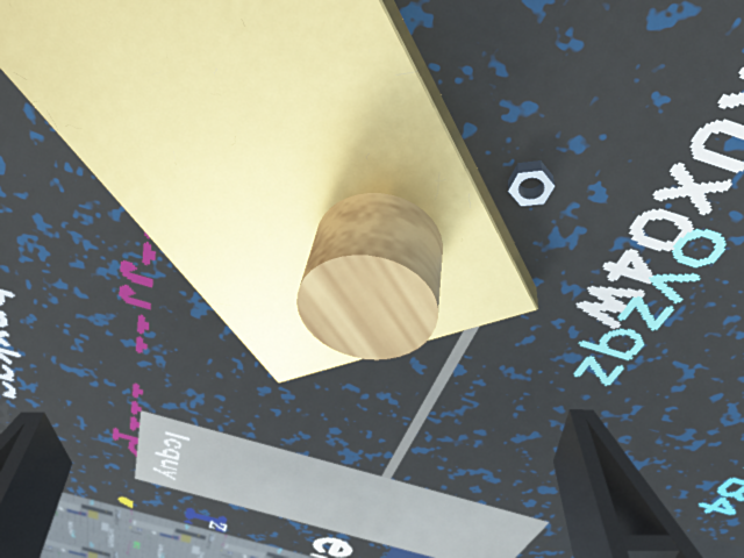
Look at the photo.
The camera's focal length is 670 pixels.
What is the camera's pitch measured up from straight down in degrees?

41°

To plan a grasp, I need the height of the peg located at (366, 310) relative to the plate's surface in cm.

2.5 centimeters

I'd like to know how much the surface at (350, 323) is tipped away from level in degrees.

0°

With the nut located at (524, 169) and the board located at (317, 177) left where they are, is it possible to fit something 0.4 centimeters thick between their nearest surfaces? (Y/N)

Y

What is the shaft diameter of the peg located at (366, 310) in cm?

3.4 centimeters

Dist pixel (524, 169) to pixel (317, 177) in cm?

5.1 centimeters

